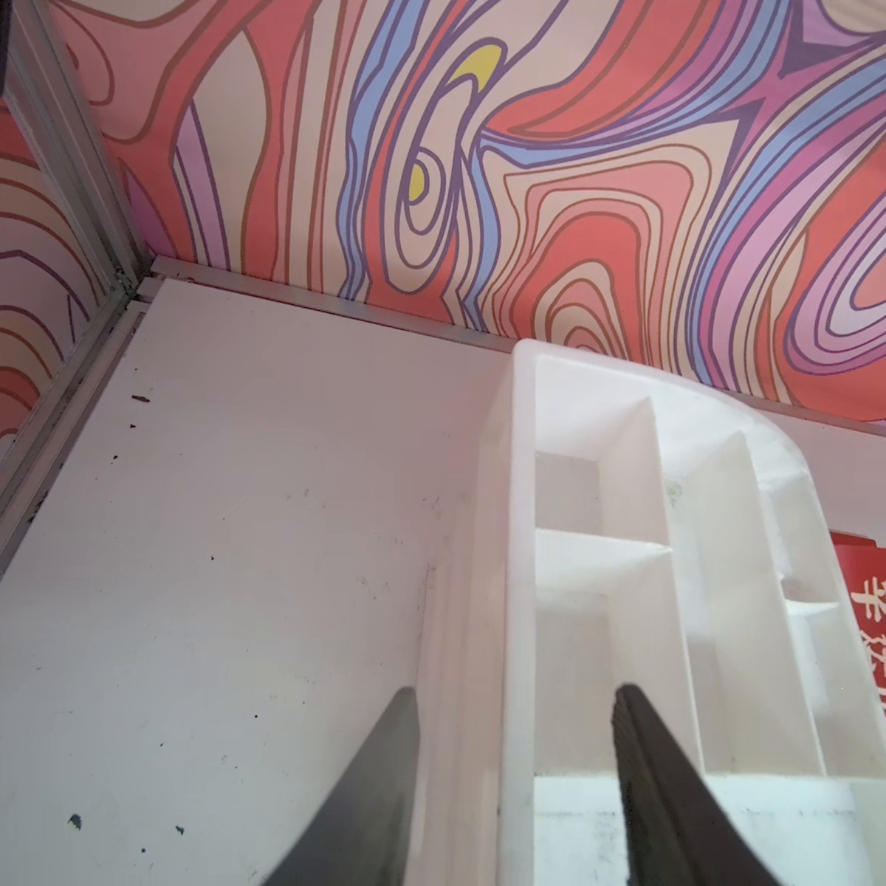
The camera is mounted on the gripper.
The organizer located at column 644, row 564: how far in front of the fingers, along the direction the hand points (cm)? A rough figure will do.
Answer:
The organizer located at column 644, row 564: 8 centimetres.
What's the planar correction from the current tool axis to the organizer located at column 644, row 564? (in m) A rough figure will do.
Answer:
You'd move 0.05 metres to the right and 0.03 metres down.
